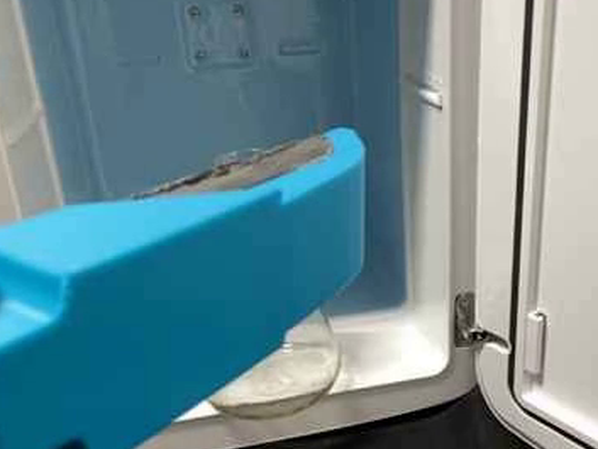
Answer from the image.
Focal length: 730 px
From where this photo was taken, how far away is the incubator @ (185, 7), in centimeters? Its depth is about 52.5 cm.
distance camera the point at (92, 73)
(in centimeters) Approximately 52.8 cm.
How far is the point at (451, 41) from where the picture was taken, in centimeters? Maybe 35.6 cm.
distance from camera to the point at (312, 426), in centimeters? Somewhere near 42.6 cm.
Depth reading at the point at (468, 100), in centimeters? It's roughly 36.4 cm from the lens.
